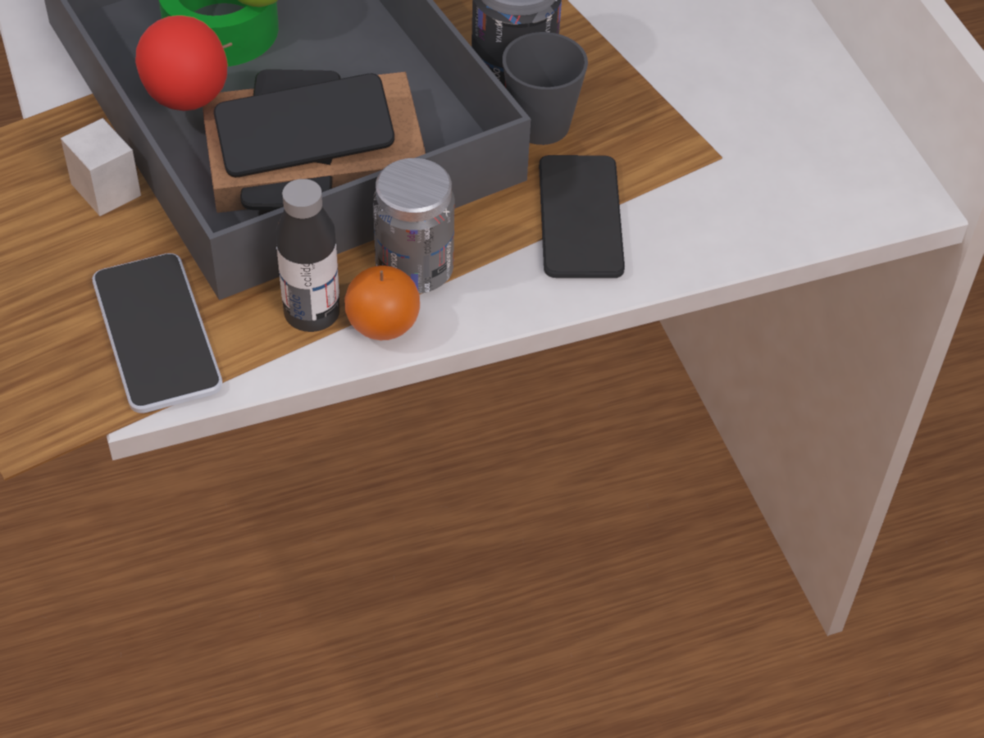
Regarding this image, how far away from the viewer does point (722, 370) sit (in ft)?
7.219

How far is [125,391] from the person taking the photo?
1369 millimetres

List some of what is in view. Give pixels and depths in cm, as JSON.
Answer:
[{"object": "phone", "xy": [303, 125], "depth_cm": 149.2}, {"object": "bottle", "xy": [307, 258], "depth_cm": 135.1}]

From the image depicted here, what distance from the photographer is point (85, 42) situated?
5.016ft

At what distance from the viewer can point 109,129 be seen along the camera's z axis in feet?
4.864

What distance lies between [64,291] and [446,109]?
0.391 meters

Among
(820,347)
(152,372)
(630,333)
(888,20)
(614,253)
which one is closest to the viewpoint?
(152,372)

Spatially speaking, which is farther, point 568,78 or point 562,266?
point 568,78

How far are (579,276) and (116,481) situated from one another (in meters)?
0.942

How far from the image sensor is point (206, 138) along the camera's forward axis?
5.103 ft

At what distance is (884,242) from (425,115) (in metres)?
0.431

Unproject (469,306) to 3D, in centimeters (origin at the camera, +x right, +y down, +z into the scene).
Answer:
(-1.9, -5.3, 144.7)

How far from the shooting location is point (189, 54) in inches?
58.08

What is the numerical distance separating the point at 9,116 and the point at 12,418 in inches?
53.49

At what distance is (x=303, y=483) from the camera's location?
2198mm

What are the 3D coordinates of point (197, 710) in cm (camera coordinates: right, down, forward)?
(-34.3, 39.8, 199.5)

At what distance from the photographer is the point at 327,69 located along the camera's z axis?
5.309 feet

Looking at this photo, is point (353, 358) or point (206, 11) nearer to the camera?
point (353, 358)
